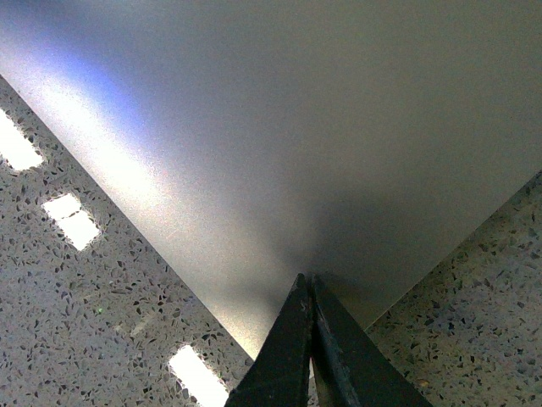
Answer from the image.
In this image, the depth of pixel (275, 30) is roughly 11 centimeters.
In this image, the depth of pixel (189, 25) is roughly 12 centimeters.
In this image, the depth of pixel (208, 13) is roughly 11 centimeters.
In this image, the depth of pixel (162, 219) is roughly 12 centimeters.
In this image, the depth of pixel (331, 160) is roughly 11 centimeters.
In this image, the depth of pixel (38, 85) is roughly 13 centimeters.
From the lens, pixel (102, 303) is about 13 centimeters away.
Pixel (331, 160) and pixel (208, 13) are 7 centimeters apart.
